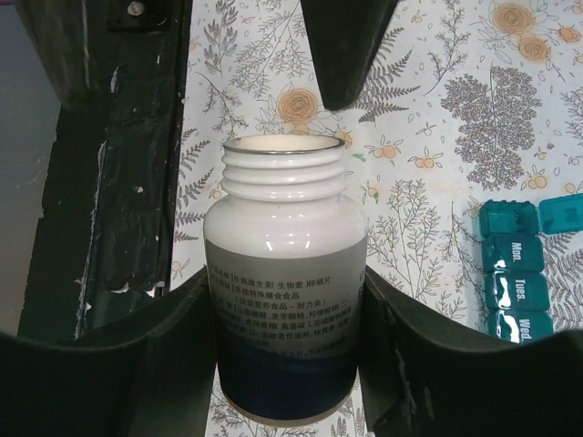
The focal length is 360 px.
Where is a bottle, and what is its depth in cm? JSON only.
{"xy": [286, 236], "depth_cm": 9.0}
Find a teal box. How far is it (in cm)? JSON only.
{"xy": [511, 290], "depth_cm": 26.2}
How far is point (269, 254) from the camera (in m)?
0.090
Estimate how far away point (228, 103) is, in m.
0.354
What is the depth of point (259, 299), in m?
0.095
